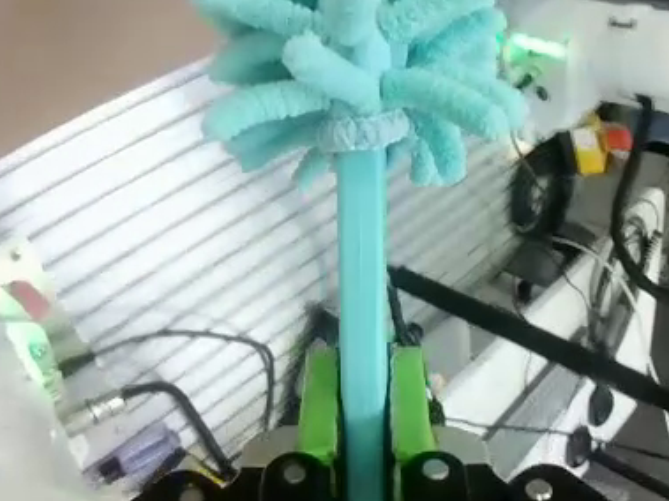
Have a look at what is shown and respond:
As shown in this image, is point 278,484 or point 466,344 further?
point 466,344

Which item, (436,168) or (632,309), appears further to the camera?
(632,309)

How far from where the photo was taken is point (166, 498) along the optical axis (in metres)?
0.103

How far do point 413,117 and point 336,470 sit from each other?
0.071m

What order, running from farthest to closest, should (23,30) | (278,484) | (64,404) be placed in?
1. (64,404)
2. (23,30)
3. (278,484)

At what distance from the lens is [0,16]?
0.306 metres

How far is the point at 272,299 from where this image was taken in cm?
68.6

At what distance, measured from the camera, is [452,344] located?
2.686 feet

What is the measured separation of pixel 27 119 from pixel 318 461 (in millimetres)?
305

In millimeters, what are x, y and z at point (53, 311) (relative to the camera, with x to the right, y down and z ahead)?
(-241, 54, 514)

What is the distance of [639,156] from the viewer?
0.746 m

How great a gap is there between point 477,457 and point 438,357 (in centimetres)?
70.7

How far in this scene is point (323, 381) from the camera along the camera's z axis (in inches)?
5.29

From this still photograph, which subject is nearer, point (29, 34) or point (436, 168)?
point (436, 168)

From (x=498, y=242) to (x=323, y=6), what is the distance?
861 millimetres

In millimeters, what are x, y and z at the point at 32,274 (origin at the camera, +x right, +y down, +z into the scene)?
(-251, 21, 494)

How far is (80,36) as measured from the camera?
0.340m

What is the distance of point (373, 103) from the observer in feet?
0.375

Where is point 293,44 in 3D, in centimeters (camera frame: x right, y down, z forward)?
(-0.7, -3.5, 10.6)

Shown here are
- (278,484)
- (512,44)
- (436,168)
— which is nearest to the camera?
(278,484)

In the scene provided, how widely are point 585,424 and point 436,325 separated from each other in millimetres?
523

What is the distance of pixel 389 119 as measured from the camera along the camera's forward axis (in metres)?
0.118
